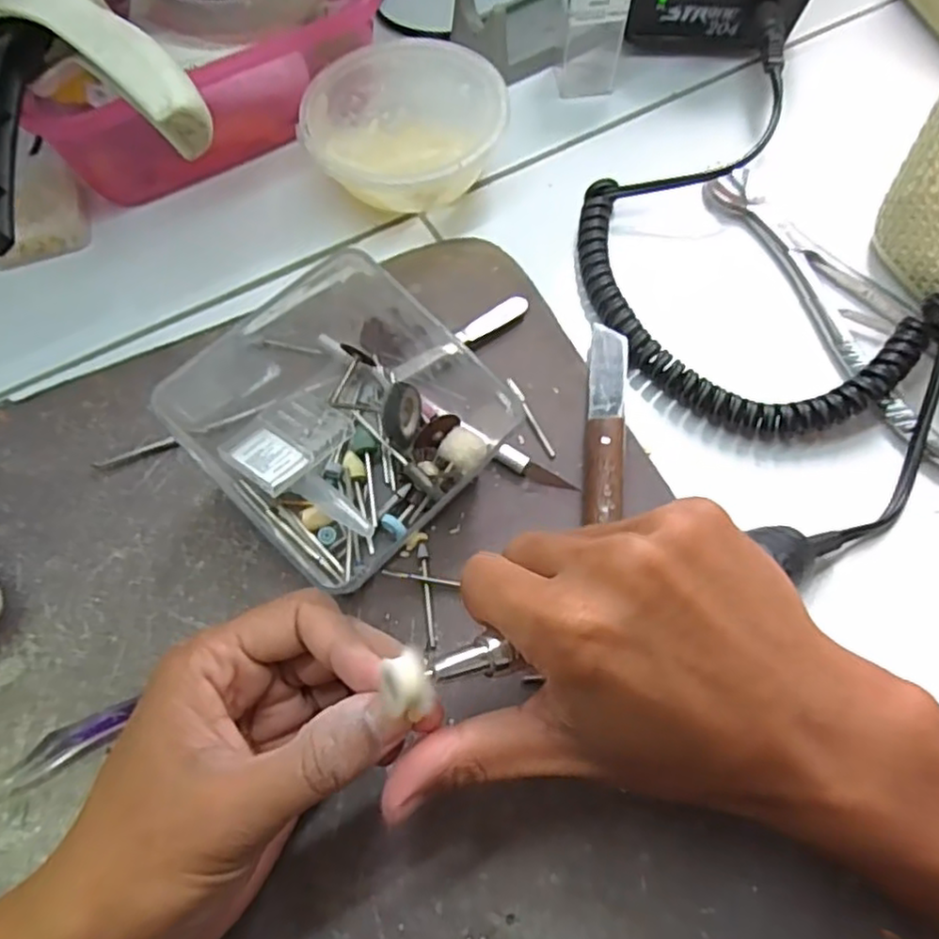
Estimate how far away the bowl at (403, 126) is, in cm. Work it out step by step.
Edge pixels: (297, 125), (506, 125)
Real size: about 11.0 cm
Size in the image = 506 - 297 = 209 px
Focal length: about 680 px
Depth = focal length * real size / size in the image = 680 * 11.0 / 209 = 35.8 cm
